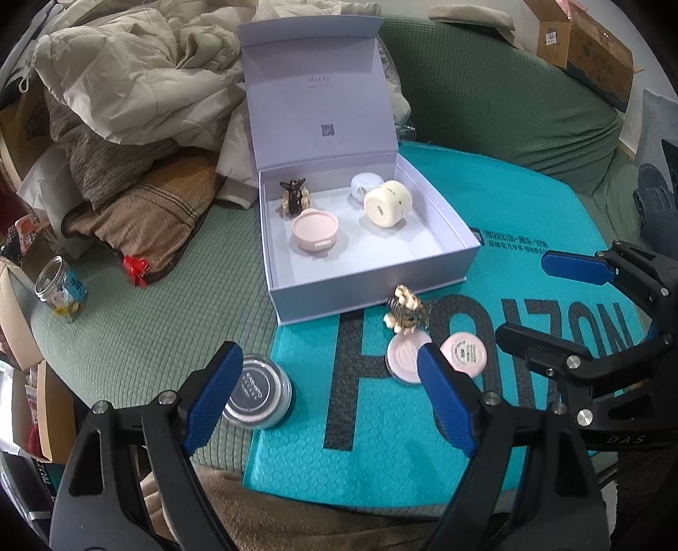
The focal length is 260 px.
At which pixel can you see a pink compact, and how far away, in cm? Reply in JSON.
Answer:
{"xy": [315, 231], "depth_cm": 31.2}

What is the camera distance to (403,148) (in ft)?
1.657

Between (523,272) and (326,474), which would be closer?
(326,474)

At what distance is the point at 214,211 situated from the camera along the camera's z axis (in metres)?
0.389

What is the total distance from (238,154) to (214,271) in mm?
179

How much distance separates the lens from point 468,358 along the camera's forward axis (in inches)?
8.25

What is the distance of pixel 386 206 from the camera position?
30.4cm

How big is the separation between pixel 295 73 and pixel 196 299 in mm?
351

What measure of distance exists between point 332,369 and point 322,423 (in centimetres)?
5.2

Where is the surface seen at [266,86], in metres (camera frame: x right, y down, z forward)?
(-0.096, -0.275, 0.307)

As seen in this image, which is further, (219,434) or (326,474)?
(219,434)

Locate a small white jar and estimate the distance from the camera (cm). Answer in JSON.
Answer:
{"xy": [362, 184], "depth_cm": 34.8}

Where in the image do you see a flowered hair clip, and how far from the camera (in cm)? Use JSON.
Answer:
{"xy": [404, 315], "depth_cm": 22.1}

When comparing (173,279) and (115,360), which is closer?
(115,360)

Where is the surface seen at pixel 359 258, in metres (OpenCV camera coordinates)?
(0.034, -0.016, 0.308)

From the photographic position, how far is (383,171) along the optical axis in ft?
1.297

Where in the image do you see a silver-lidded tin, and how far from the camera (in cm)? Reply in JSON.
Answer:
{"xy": [258, 391], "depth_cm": 18.9}

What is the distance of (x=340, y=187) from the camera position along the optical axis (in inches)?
15.76

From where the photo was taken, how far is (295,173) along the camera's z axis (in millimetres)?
364

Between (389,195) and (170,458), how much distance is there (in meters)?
0.315

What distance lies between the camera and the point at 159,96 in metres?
0.224

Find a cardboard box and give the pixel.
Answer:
(589, 43)

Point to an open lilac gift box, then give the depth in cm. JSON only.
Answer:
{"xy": [373, 292], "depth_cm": 25.2}
